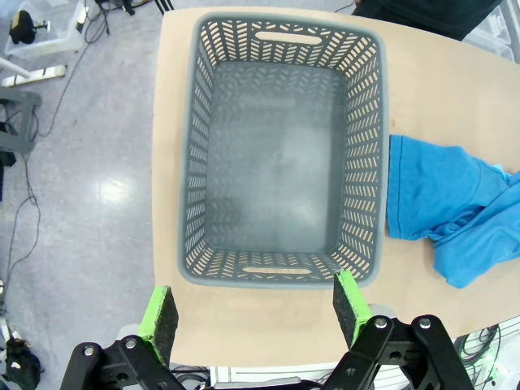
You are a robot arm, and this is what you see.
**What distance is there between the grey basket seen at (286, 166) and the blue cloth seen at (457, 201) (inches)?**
Roughly 11.1 in.

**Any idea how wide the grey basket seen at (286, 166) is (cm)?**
I'd put it at 21.9 cm.

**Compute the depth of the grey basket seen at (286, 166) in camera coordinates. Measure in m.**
About 0.421 m.

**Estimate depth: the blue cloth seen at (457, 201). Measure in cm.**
Around 39.1 cm.

